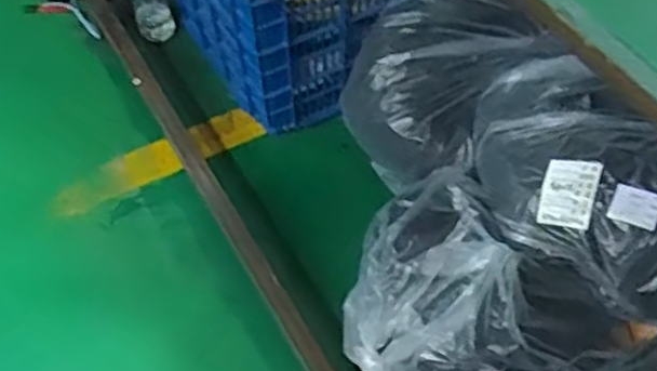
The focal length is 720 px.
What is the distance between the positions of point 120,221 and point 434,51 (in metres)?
0.56

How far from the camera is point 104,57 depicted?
1519mm

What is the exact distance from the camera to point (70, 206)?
117.7 centimetres

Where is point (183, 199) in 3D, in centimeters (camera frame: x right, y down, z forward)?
(-23.2, 2.5, 116.4)

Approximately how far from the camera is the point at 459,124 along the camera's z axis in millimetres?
1050

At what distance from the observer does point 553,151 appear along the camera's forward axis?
2.915 ft

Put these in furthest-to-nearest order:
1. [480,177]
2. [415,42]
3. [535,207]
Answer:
[415,42] → [480,177] → [535,207]

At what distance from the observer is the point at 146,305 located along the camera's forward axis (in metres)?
1.17

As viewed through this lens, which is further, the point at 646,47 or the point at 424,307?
the point at 424,307

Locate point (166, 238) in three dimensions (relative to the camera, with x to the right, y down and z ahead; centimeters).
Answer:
(-25.9, 8.7, 116.1)

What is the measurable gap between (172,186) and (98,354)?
0.32 m

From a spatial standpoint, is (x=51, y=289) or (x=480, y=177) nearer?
(x=480, y=177)

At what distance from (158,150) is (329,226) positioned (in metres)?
0.31

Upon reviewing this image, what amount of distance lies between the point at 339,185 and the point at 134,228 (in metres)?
0.35

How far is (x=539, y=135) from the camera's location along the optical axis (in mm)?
901

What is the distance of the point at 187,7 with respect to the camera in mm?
1326

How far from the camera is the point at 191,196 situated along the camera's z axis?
1158mm

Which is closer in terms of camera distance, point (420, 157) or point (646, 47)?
point (646, 47)

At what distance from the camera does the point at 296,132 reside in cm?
125.9

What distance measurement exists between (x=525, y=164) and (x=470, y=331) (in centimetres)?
22.9

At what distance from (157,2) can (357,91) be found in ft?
1.53

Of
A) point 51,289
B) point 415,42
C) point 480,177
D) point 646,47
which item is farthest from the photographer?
point 51,289

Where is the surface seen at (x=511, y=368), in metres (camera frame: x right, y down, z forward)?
(0.197, 0.196, 0.755)
